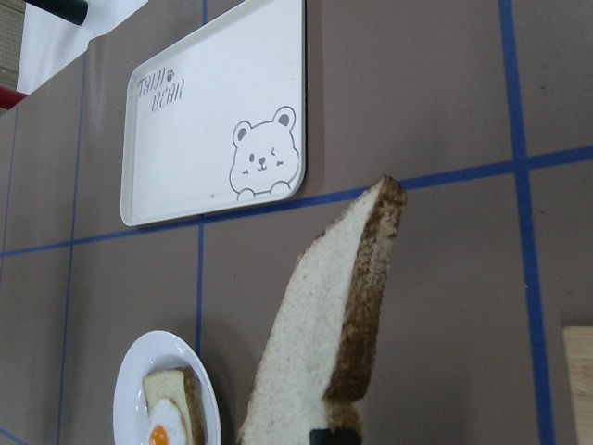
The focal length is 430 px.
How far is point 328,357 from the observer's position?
0.442 feet

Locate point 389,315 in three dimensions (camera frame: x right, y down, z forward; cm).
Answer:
(8.3, 8.5, 38.7)

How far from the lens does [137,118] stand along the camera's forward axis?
720 millimetres

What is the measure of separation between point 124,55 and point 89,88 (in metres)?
0.136

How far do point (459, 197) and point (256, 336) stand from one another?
10.60 inches

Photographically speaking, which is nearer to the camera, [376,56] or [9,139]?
[376,56]

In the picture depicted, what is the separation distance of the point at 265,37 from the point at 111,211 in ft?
1.342

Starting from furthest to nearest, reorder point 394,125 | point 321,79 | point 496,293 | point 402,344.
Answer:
point 321,79 > point 394,125 > point 402,344 > point 496,293

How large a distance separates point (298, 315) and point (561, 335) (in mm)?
240

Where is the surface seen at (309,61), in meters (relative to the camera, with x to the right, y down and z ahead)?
(0.013, -0.181, 0.486)

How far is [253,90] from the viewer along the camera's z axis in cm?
53.8

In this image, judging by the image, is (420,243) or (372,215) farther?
(420,243)

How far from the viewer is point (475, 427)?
1.082 feet

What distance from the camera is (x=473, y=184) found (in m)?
0.353

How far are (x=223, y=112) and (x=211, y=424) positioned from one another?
1.258 ft

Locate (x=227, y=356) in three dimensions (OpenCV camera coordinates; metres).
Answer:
(-0.084, 0.162, 0.512)

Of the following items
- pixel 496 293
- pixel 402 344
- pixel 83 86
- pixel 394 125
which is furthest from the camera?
pixel 83 86

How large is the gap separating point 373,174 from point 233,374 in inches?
11.11

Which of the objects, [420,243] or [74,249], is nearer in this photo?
[420,243]

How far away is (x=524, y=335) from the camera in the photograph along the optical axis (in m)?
0.316

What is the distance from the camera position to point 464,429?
1.098ft

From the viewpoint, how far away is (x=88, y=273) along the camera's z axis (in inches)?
30.33

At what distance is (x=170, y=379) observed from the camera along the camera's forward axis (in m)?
0.519
